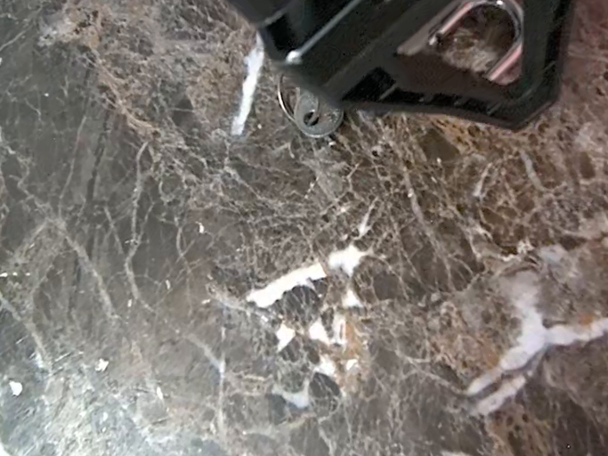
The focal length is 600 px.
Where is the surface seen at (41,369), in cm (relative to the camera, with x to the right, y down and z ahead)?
(-8.7, 4.3, 20.8)

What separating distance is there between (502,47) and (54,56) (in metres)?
0.169

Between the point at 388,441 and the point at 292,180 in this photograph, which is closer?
the point at 388,441

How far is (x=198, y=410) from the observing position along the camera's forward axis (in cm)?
19.2

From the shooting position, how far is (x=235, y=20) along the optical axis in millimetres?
220

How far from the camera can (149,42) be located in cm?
22.7

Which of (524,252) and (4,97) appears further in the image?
(4,97)

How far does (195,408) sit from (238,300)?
0.033 metres

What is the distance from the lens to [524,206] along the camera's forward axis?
182 millimetres

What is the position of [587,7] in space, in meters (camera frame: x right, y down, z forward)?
(0.093, -0.068, 0.190)

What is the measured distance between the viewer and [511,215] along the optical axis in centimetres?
18.2

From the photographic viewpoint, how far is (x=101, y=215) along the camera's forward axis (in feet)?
0.707

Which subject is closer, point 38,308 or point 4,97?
point 38,308

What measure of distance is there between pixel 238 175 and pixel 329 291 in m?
0.050

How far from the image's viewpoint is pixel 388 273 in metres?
0.187

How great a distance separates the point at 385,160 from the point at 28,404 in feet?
0.456

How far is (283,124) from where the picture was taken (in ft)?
0.678

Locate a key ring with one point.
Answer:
(308, 114)
